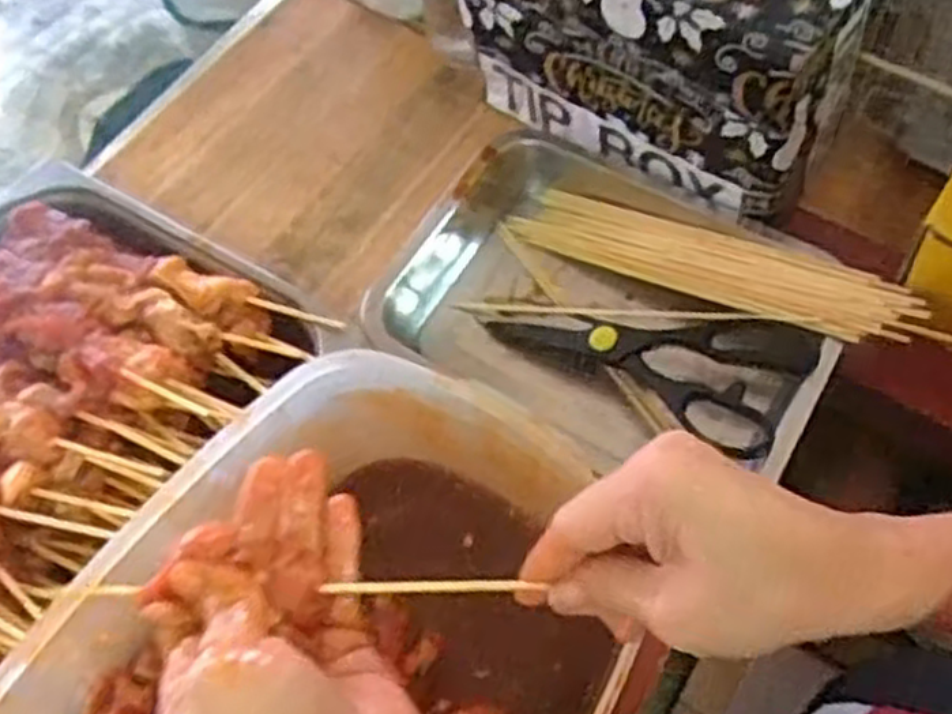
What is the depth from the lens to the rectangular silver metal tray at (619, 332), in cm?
63.2
